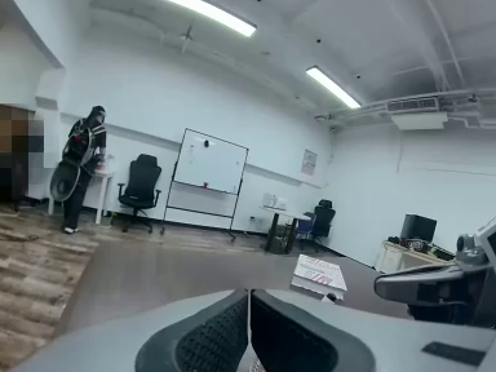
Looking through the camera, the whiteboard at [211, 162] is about 11 ft away.
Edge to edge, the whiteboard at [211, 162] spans 4 ft.
